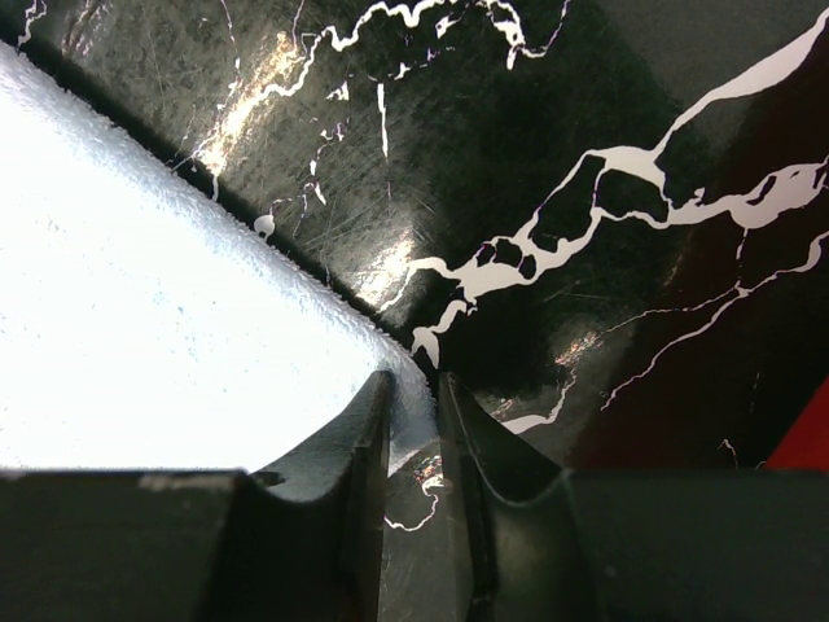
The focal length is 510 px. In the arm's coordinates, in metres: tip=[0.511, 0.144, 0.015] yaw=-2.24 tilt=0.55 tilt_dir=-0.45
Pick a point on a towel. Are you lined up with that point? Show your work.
Towel: pixel (169, 344)
Where the gripper would land: (413, 382)
Gap right in the picture: about -0.074 m
Gap up in the picture: about 0.010 m
Picture right, in the arm's axes = (cos(yaw), sin(yaw)) = (cos(-2.24), sin(-2.24)) = (-0.620, -0.784)
Picture up, in the arm's axes = (-sin(yaw), cos(yaw)) = (0.784, -0.620)
Move = gap right * picture right + gap up * picture up = -0.074 * (-0.620, -0.784) + 0.010 * (0.784, -0.620) = (0.054, 0.052) m
Target = tip + move = (0.511, 0.144) + (0.054, 0.052) = (0.565, 0.196) m
Distance to move = sqrt(0.054^2 + 0.052^2) = 0.075 m
Lined up (within 0.02 m)? 0.075 >= 0.02, so no
